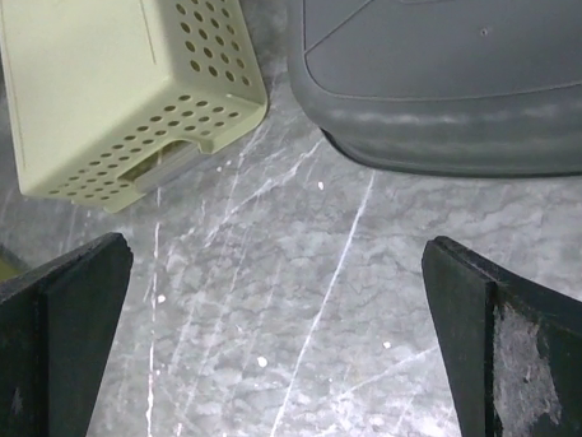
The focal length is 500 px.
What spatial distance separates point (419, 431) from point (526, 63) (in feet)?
0.682

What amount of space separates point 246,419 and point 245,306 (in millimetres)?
80

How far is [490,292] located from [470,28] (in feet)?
0.513

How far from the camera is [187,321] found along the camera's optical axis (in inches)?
15.87

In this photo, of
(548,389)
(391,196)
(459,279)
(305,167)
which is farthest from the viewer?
(305,167)

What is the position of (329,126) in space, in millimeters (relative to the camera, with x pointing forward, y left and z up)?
(273, -21, 51)

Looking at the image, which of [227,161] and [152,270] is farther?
[152,270]

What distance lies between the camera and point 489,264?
0.119m

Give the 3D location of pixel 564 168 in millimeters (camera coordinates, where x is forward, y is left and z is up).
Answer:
(245, -136, 25)

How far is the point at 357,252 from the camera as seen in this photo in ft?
1.040

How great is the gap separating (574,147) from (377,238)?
124 millimetres

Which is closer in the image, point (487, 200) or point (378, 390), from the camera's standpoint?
point (487, 200)

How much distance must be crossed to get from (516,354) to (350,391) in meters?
0.239

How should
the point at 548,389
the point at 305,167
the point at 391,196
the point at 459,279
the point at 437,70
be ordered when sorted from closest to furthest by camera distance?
the point at 548,389, the point at 459,279, the point at 437,70, the point at 391,196, the point at 305,167

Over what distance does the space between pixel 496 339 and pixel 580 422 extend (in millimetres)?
28

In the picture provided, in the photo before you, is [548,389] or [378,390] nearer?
[548,389]

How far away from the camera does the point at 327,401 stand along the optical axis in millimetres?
328

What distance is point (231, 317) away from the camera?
1.236 feet

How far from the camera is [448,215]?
28.4cm

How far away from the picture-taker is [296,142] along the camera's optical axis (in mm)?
345

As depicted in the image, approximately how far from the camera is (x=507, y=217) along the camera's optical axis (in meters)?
0.266

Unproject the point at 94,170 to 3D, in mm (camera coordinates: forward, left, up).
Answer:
(380, 150, 37)

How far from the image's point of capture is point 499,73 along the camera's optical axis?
0.211 m
